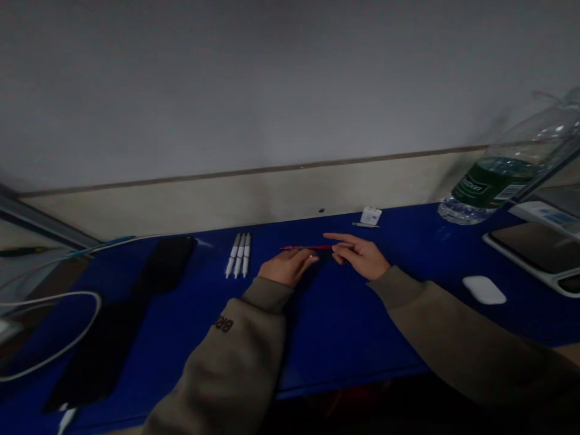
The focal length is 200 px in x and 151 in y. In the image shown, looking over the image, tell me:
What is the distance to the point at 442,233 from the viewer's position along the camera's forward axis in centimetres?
47.9

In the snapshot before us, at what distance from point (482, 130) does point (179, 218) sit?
698 millimetres

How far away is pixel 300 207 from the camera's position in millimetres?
483

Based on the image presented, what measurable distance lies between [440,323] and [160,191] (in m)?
0.609

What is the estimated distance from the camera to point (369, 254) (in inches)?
12.48

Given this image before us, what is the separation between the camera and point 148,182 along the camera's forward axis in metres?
0.422

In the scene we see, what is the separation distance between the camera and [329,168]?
1.318 ft

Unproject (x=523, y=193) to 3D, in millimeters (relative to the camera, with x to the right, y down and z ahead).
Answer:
(653, -88, 489)

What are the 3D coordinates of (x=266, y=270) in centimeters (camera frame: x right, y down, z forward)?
(-3.9, 11.9, 33.9)

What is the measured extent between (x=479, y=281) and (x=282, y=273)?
0.346 m

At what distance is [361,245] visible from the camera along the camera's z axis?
32.8 centimetres

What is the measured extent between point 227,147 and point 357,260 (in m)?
0.356

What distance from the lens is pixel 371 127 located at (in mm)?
366

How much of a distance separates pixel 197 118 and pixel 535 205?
799mm

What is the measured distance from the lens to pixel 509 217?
1.457ft

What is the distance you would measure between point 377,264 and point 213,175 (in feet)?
1.221

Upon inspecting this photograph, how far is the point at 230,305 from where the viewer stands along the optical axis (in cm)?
29.6

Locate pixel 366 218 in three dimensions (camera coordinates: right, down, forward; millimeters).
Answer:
(186, 2, 460)
